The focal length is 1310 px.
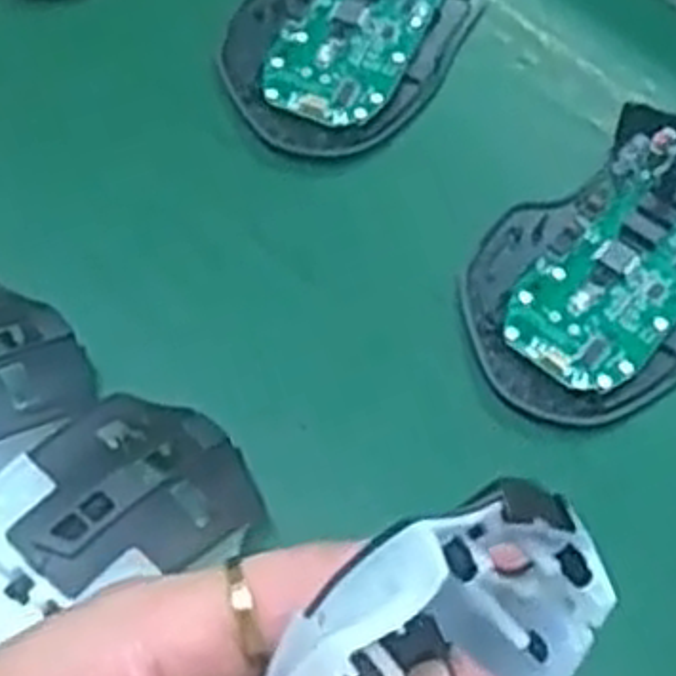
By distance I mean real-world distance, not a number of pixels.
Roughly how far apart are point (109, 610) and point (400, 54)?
9.53 inches

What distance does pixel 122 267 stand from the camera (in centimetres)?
43.3

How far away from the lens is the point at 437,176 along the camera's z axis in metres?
0.44

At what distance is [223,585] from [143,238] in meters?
0.18

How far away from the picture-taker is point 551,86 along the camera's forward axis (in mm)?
452

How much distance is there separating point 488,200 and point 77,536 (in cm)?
17.2

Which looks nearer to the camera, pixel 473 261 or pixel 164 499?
pixel 164 499

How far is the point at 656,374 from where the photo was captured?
0.40 meters

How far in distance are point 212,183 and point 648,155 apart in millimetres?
146

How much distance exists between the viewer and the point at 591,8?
0.47m

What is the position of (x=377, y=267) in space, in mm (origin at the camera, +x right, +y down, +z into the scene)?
(13, -23, 425)

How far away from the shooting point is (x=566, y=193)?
43.0 centimetres

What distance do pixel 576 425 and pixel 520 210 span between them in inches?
2.98

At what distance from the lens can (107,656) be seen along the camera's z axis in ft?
0.89

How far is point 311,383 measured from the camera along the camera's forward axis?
1.356 feet

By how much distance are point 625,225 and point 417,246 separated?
0.220 ft

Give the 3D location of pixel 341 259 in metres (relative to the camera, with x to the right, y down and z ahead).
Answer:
(0.001, -0.026, 0.429)

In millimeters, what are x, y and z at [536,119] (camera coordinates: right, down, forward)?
(68, -75, 445)

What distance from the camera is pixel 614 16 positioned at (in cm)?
47.0
